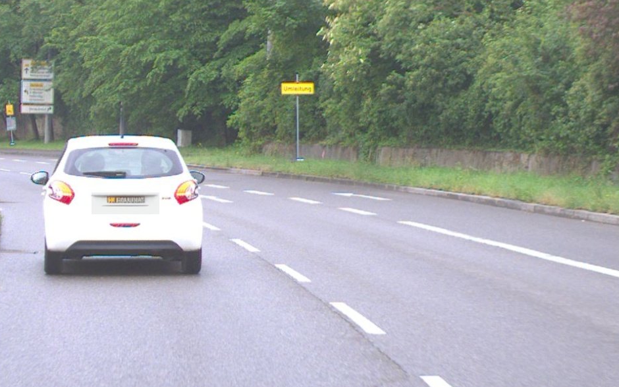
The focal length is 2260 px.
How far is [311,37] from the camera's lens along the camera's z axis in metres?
79.5

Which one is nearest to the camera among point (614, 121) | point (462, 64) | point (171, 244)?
point (171, 244)

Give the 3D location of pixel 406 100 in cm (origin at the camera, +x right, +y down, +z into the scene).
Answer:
(246, -233, 5713)

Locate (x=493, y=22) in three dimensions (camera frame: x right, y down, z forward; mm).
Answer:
(4493, -4140, 55159)

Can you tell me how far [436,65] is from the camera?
57464 millimetres

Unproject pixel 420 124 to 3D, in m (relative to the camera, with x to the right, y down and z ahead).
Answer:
(3.17, -1.97, 64.46)

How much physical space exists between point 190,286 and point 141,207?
3.16 feet

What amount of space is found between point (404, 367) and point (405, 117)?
50502 millimetres

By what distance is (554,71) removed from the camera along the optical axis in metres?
47.8

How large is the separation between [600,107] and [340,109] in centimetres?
2996

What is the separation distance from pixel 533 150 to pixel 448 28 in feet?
18.6

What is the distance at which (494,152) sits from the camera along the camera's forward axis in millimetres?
56138

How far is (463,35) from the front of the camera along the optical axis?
5515cm

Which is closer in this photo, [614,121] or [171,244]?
[171,244]

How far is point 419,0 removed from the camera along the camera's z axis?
57724mm

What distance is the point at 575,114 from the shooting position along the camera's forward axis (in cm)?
4804

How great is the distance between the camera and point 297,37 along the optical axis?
79861 millimetres

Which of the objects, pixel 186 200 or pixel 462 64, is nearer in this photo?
pixel 186 200

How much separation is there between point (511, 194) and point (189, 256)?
23.6 meters

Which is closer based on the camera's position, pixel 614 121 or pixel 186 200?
pixel 186 200

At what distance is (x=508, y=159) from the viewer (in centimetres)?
5486

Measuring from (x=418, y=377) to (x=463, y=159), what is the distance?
148ft

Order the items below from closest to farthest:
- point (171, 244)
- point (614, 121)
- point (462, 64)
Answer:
point (171, 244) → point (614, 121) → point (462, 64)
